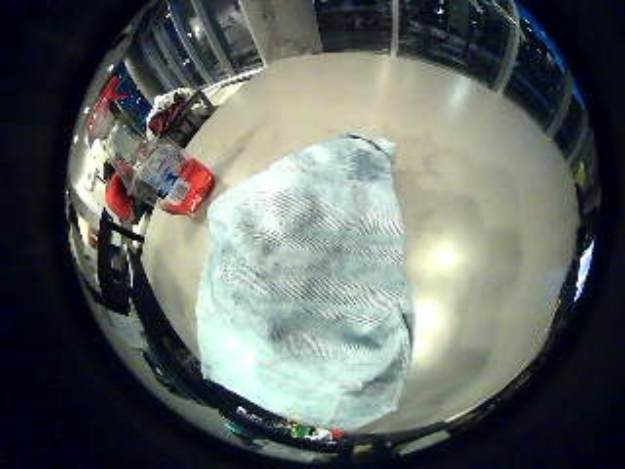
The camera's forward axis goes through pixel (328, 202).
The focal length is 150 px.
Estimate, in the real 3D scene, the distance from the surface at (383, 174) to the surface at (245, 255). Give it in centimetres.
16.4 centimetres or so.

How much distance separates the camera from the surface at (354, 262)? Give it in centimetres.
Somewhere near 11.6 centimetres.

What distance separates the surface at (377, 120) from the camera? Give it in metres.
It's roughly 0.244 metres from the lens.

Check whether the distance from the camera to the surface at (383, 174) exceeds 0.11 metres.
yes

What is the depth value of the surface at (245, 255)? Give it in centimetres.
It's about 11.0 centimetres away.

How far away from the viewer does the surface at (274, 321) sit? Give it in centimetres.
It's 10.5 centimetres away.

